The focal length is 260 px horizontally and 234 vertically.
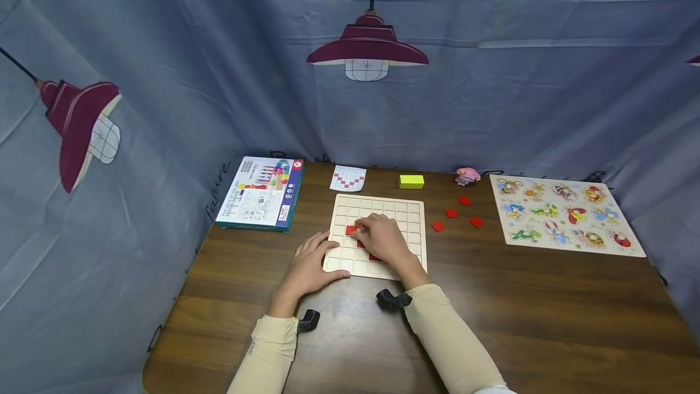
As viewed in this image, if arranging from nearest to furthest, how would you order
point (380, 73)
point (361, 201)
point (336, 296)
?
point (380, 73)
point (336, 296)
point (361, 201)

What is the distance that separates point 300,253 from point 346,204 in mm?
181

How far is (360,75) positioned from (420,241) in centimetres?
40.8

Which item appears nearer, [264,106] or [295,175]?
[264,106]

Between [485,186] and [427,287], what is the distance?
0.393 metres

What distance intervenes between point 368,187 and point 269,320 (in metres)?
0.411

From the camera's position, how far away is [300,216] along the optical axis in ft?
2.123

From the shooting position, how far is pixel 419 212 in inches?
25.26

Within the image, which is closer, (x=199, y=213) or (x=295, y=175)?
(x=199, y=213)

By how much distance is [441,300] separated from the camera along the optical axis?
0.433 metres

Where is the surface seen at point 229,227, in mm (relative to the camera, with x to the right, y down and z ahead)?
(-272, 79, 609)

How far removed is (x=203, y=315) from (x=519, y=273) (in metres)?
0.661

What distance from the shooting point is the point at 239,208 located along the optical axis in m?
0.614

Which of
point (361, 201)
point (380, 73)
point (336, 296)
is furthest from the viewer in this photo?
point (361, 201)

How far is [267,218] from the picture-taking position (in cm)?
59.6

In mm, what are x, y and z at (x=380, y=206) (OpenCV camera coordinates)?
(91, 25, 650)

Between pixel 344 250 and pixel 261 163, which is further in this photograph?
pixel 261 163

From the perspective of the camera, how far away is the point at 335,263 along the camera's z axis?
1.873 ft

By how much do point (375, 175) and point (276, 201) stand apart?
279 millimetres

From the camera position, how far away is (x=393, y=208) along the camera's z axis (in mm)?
647

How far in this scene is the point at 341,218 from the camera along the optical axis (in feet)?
2.069

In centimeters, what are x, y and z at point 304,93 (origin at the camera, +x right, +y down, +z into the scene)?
(-8.1, -23.4, 52.1)

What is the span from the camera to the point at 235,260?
22.40 inches
